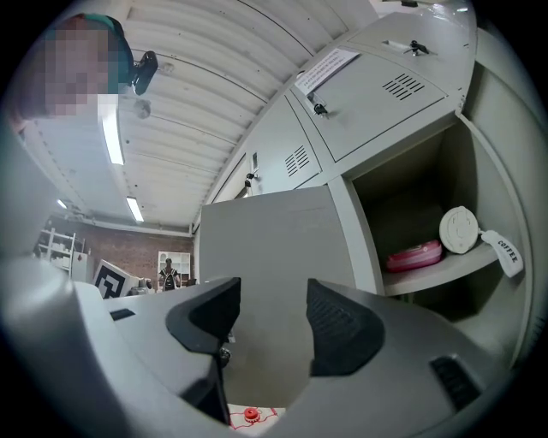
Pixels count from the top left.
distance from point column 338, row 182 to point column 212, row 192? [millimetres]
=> 2555mm
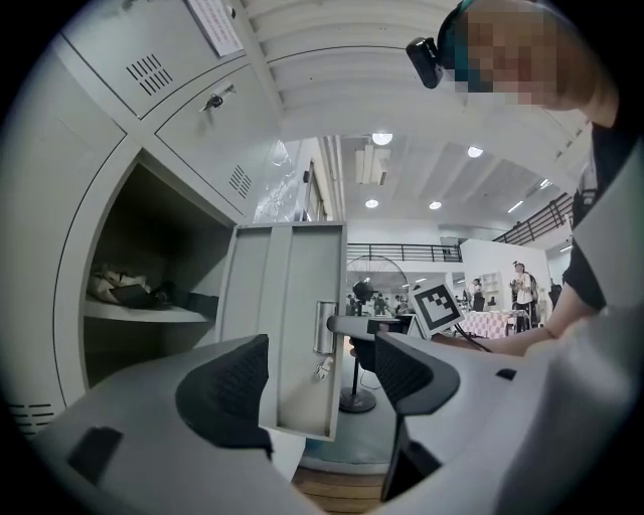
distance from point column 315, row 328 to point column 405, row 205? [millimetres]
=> 6726mm
